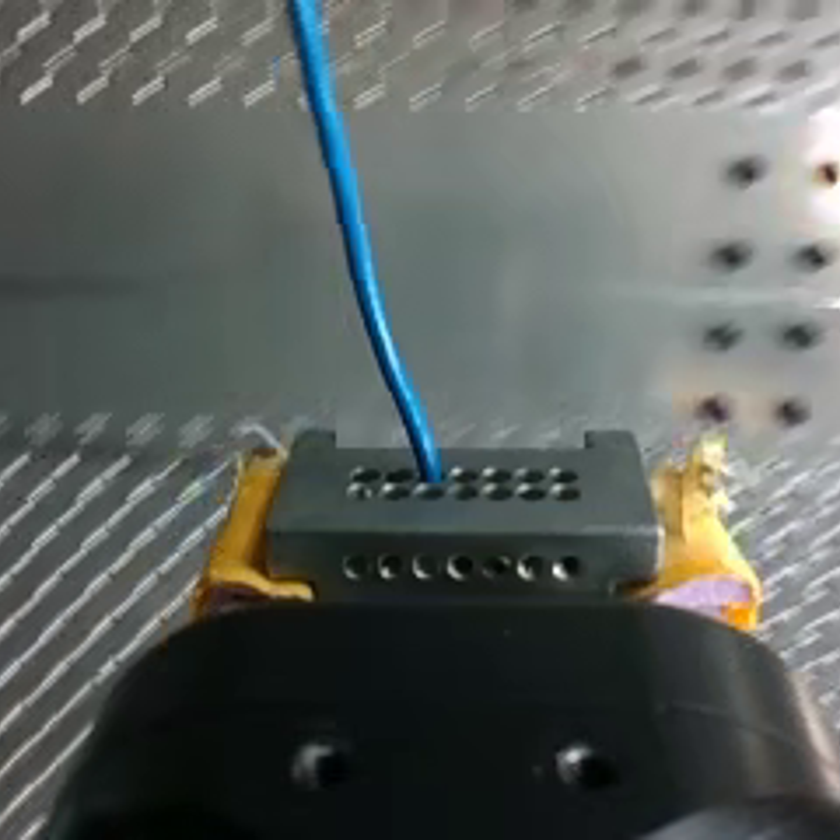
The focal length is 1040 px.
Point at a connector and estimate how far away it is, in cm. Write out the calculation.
Location: (456, 544)
Opposite edges: (267, 516), (656, 516)
Span in the image = 656 - 267 = 389 px
Real span: about 4.3 cm
Distance from the camera = focal length * real span / span in the image = 1040 * 4.3 / 389 = 11.5 cm
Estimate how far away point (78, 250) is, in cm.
39.6
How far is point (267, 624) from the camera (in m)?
0.085
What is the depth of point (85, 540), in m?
0.433
